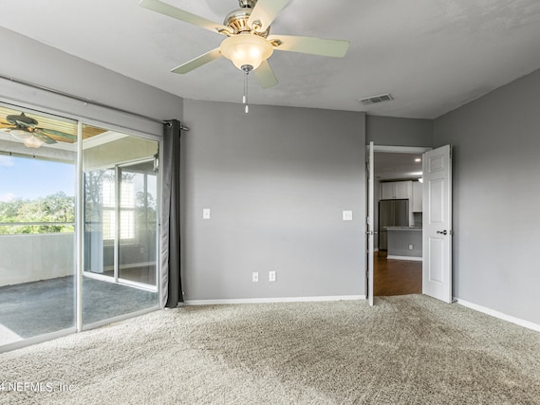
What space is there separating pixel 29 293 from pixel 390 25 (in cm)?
369

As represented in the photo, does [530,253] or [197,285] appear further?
[197,285]

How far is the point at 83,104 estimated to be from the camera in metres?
2.93

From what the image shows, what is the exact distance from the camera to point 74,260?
298 centimetres

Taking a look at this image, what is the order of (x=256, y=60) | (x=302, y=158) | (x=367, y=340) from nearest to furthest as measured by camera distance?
(x=256, y=60), (x=367, y=340), (x=302, y=158)

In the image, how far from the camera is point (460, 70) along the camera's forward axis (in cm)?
303

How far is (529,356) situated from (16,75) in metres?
4.72

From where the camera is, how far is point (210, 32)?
245 centimetres

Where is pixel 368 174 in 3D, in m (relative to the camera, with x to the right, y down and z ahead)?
(1.33, -0.37, 4.15)

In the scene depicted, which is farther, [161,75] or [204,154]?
[204,154]

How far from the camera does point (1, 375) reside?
2.17 metres

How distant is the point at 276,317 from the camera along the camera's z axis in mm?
3374

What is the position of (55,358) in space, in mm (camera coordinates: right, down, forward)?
(-1677, 1217, 2438)

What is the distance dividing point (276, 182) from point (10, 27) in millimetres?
2864

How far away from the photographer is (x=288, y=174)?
4.05 m

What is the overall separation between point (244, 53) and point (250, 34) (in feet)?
0.36

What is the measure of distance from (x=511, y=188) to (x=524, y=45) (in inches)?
57.4

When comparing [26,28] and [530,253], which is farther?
[530,253]

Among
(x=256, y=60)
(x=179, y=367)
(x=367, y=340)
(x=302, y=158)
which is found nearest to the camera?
(x=256, y=60)

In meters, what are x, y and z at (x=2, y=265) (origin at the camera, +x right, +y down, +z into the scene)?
(-2.17, 0.51, 2.54)

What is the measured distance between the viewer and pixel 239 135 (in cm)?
397

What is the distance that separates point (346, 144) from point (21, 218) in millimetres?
3634

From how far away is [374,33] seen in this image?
7.97ft
